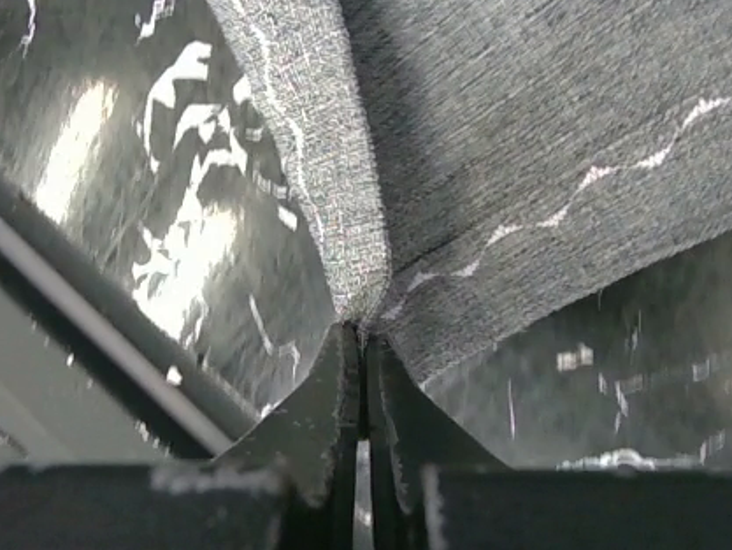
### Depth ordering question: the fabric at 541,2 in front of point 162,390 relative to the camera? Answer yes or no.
Yes.

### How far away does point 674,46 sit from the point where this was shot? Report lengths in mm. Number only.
123

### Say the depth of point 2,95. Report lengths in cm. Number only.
20.2

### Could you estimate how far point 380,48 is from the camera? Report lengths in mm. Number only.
144

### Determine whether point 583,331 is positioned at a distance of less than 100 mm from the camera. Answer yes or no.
No.

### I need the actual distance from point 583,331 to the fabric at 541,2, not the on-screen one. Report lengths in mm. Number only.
71

